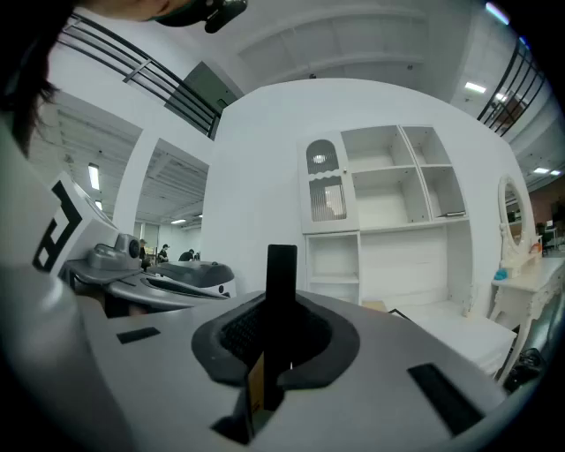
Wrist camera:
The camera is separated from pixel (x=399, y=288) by 640 mm.
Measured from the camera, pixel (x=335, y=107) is 976 mm away.
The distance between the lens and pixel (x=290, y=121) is 1197 mm.
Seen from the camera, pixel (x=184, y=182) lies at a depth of 2203 mm.
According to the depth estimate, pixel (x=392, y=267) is 687 mm from the camera.
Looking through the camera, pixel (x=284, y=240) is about 1033 mm away.
